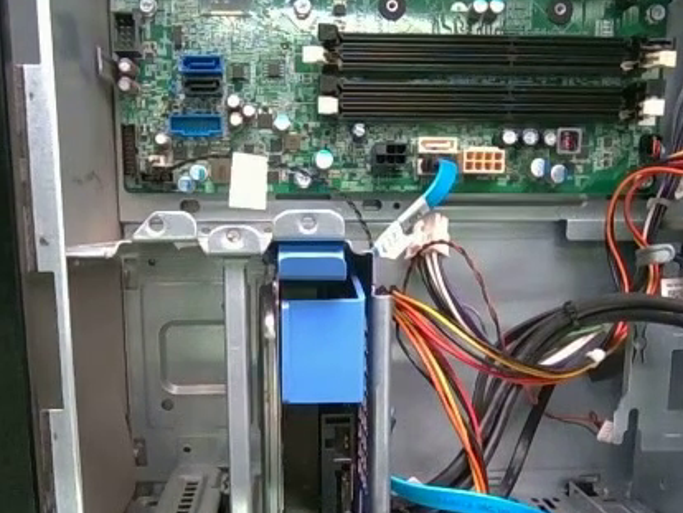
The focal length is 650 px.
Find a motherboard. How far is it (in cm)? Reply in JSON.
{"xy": [352, 56], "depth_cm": 28.2}
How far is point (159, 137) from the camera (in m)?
0.281
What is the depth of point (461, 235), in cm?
31.3
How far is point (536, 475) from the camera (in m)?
0.340
